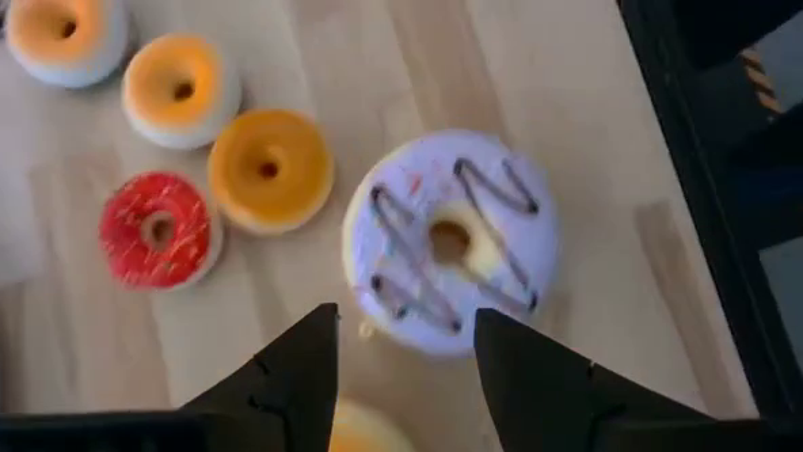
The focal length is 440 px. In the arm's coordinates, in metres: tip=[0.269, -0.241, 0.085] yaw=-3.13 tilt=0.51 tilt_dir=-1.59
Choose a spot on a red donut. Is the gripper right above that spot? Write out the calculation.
Red donut: pixel (155, 230)
Where the gripper would land: (400, 326)
Offset right in the image ≈ -0.103 m
Offset up in the image ≈ 0.041 m
Image right, in the arm's axes = (cos(yaw), sin(yaw)) = (cos(-3.13), sin(-3.13)) = (-1.000, -0.012)
Image up, in the arm's axes = (-sin(yaw), cos(yaw)) = (0.012, -1.000)
Move = offset right × image right + offset up × image up = -0.103 × (-1.000, -0.012) + 0.041 × (0.012, -1.000) = (0.103, -0.040) m
Goal = tip + move = (0.269, -0.241) + (0.103, -0.040) = (0.372, -0.281) m
Length of the move = √(0.103² + (-0.040)²) = 0.110 m
Lined up (within 0.02 m)? 0.110 ≥ 0.02, so no
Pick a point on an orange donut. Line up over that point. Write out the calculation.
Orange donut: pixel (362, 448)
Where the gripper would land: (400, 326)
Offset right in the image ≈ -0.014 m
Offset up in the image ≈ -0.049 m
Image right, in the arm's axes = (cos(yaw), sin(yaw)) = (cos(-3.13), sin(-3.13)) = (-1.000, -0.012)
Image up, in the arm's axes = (-sin(yaw), cos(yaw)) = (0.012, -1.000)
Move = offset right × image right + offset up × image up = -0.014 × (-1.000, -0.012) + (-0.049) × (0.012, -1.000) = (0.013, 0.049) m
Goal = tip + move = (0.269, -0.241) + (0.013, 0.049) = (0.282, -0.192) m
Length of the move = √(0.013² + 0.049²) = 0.051 m
Already lined up (within 0.02 m)? 0.051 ≥ 0.02, so no
